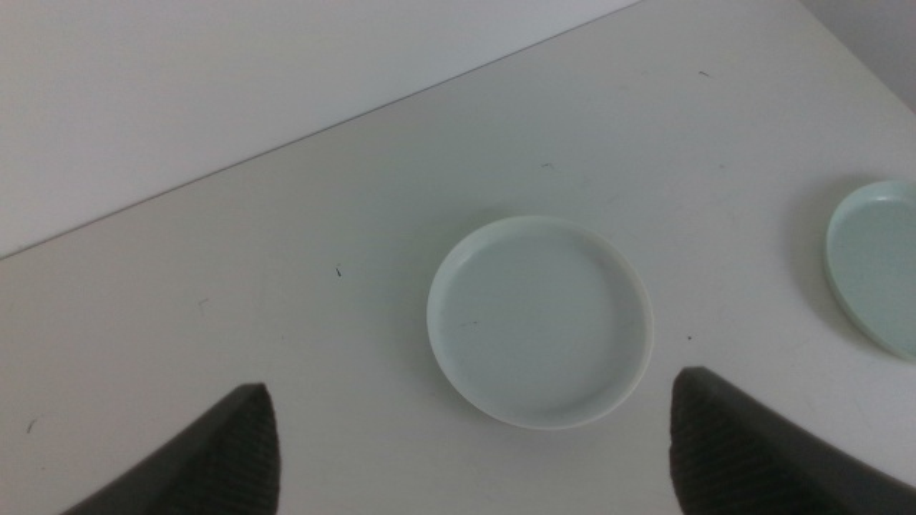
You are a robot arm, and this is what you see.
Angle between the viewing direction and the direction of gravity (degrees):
30
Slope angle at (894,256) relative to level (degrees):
3
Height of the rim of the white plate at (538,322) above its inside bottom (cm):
1.5
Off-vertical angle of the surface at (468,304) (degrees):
89
